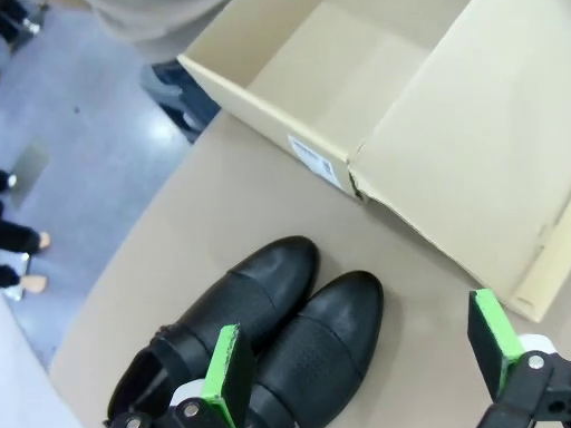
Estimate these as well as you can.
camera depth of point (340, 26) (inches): 19
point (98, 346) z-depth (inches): 19
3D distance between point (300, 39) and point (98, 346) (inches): 19
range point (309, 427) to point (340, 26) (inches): 18
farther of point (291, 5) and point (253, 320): point (291, 5)
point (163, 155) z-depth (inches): 66
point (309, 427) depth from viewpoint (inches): 13
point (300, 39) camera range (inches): 19
